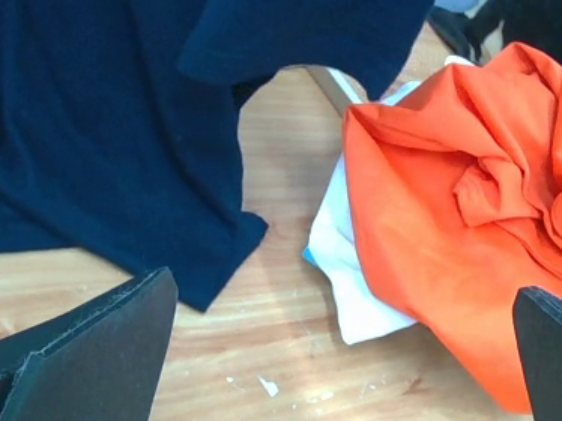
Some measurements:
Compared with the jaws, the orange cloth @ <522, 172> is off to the right.
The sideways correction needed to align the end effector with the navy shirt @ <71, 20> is 18 centimetres to the left.
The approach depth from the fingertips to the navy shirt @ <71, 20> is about 25 centimetres.
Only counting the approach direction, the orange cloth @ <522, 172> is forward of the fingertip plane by 22 centimetres.
